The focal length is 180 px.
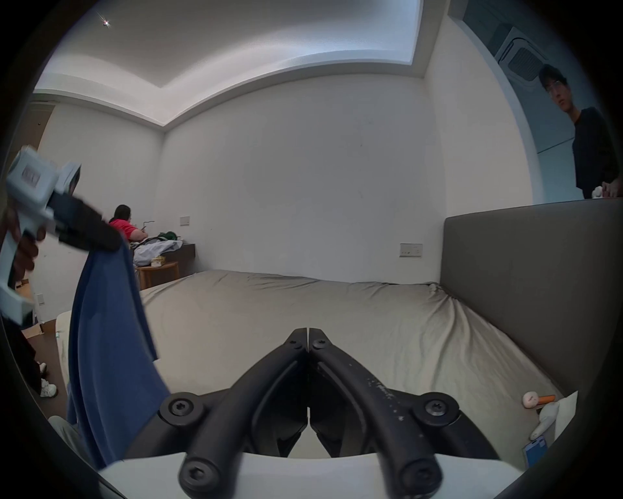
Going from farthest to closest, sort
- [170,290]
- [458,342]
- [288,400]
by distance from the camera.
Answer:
[170,290] > [458,342] > [288,400]

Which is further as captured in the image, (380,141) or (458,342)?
(380,141)

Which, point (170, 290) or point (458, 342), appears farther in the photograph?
point (170, 290)

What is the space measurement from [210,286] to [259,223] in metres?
0.64

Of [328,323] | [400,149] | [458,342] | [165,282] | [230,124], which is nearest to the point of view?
[458,342]

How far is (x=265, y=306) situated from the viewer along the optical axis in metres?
0.88

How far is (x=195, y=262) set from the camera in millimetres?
1710

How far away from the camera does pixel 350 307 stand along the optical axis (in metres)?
0.88

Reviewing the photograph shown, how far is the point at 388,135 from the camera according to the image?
3.840 ft

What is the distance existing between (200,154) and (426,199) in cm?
220.5

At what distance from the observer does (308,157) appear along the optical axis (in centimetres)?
133.7

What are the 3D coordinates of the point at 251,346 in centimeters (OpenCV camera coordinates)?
(-19.8, 31.8, 53.5)

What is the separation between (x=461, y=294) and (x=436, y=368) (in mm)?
661

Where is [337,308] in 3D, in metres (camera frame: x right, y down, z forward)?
(0.128, 0.287, 0.868)

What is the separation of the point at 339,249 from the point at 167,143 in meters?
2.68

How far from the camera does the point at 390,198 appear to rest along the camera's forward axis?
1.23m

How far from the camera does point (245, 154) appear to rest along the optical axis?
1.46 m

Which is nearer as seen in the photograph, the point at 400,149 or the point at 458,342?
the point at 458,342

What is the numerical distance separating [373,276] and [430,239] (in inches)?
20.34

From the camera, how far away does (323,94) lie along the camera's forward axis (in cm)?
124.4

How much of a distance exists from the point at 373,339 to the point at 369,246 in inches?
31.96

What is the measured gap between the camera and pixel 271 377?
6.1cm

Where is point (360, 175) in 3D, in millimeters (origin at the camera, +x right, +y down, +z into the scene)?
(356, -550, 1260)
